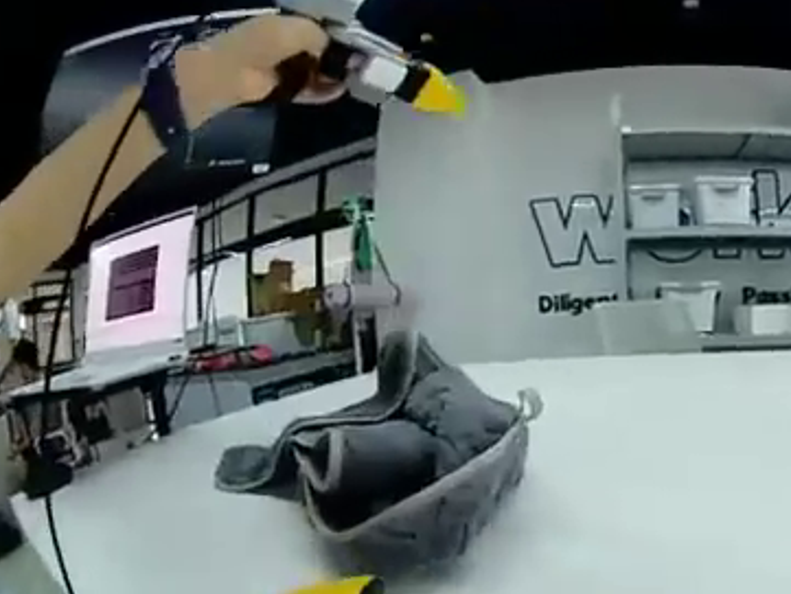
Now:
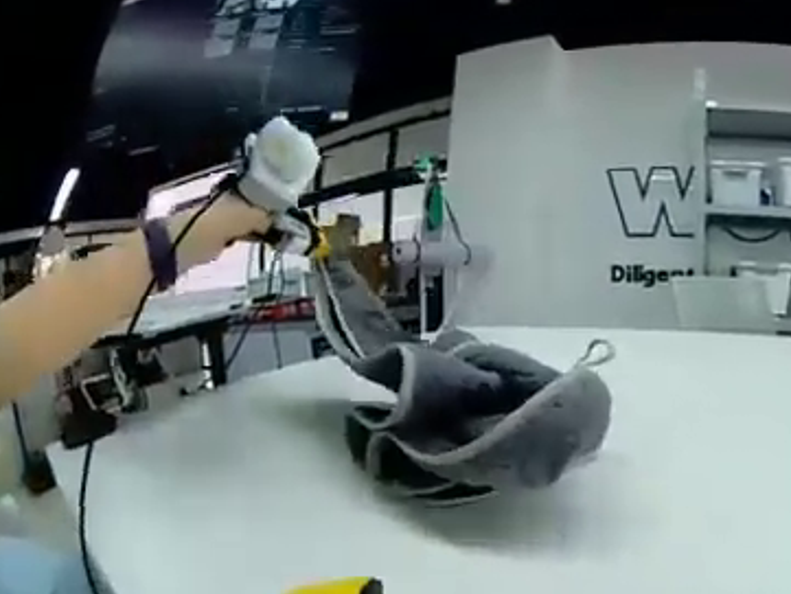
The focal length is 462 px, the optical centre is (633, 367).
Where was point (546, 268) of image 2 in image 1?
[475, 304]
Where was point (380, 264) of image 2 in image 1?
[314, 309]
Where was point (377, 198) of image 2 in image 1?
[309, 242]
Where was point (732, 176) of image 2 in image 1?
[651, 200]
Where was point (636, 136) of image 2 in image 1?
[556, 167]
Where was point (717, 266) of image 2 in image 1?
[642, 289]
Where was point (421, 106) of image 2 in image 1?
[348, 147]
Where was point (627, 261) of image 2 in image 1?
[554, 291]
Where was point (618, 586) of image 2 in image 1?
[509, 589]
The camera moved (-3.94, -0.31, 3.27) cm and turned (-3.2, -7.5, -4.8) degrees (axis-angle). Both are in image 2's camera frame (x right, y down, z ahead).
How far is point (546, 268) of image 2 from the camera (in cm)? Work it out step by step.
Match in image 1: (475, 304)
Lens distortion: small
With the camera's turn undone = (475, 304) rotated by (3.2, 7.5, 4.8) degrees = (545, 270)
Shift in y = 270 - 268 = 2 px, too small to triangulate
Depth ~ 290.1 cm
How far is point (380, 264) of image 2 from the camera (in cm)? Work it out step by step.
Match in image 1: (314, 309)
Lens distortion: too large to triangulate
Depth ~ 253.3 cm
